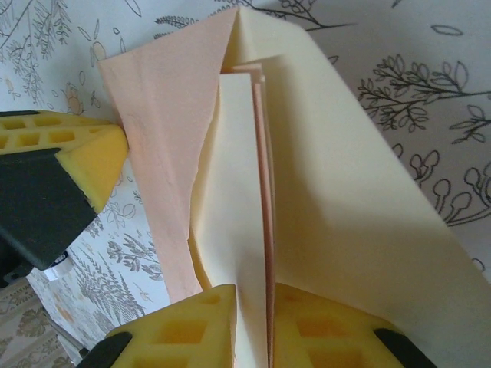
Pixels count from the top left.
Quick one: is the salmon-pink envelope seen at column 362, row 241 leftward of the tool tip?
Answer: No.
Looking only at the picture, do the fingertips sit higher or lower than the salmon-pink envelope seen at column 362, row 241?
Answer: Lower.
